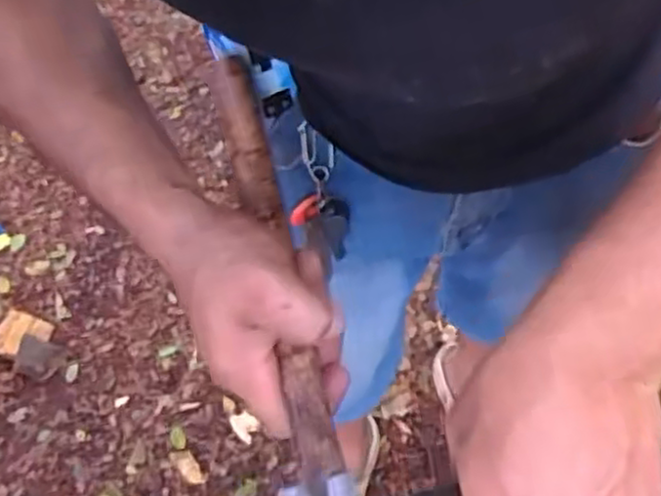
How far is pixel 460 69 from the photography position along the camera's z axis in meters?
0.375

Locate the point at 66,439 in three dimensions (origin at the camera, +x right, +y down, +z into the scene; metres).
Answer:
(-0.472, 0.343, 1.270)

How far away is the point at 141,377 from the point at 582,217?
3.113 ft

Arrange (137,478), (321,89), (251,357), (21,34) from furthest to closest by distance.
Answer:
(137,478), (321,89), (21,34), (251,357)

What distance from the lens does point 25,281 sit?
1.464 meters

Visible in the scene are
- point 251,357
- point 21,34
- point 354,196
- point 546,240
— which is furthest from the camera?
point 546,240

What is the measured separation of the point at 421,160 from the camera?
0.560 meters

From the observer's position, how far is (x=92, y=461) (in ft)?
4.101

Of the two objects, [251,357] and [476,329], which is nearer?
[251,357]

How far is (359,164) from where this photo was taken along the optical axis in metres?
0.570

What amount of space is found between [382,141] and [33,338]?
3.540ft

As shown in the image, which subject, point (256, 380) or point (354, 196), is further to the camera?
point (354, 196)

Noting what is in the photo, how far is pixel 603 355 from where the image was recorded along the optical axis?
0.279 metres

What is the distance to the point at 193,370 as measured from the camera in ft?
4.395

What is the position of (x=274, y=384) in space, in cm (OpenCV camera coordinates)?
(-2.9, 7.0, 36.5)

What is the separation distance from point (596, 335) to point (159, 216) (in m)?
0.224

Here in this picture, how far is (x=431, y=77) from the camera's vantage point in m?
0.382

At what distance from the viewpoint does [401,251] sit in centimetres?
67.5

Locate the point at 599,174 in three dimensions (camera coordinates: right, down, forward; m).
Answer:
(0.224, -0.061, 0.599)

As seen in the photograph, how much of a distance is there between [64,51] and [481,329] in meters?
0.633

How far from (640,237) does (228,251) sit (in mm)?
183

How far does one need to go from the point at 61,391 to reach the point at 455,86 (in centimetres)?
114.9

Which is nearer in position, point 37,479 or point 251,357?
point 251,357
